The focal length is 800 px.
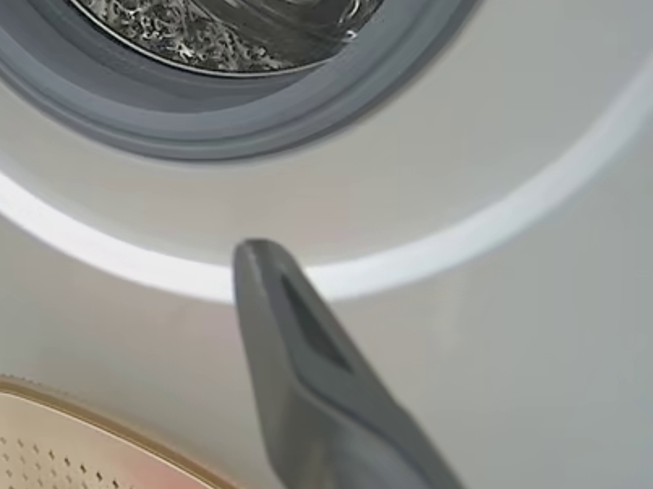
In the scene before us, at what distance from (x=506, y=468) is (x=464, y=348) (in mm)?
69

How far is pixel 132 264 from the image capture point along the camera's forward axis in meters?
0.428

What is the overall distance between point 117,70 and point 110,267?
0.357 ft

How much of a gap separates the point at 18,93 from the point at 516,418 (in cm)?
28.2

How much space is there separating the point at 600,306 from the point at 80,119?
0.791 ft

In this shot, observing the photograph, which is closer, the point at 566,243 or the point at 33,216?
the point at 566,243

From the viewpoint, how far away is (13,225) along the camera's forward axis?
43.4cm

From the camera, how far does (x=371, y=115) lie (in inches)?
13.89

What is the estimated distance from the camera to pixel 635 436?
1.245 ft

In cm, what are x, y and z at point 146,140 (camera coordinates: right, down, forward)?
(-8.7, -5.1, 39.3)

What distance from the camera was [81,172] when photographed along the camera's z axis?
42.1cm

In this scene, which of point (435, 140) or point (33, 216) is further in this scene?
point (33, 216)

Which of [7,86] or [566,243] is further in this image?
[7,86]

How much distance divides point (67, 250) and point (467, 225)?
20.7cm

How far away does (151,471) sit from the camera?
43.6cm

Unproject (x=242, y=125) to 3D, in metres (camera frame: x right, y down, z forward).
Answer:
(-0.037, -0.054, 0.369)

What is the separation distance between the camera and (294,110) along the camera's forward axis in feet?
1.165

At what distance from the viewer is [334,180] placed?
37.5cm

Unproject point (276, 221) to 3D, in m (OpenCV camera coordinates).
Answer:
(-0.025, -0.011, 0.397)

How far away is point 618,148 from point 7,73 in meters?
0.276

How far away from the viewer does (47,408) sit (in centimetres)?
44.7
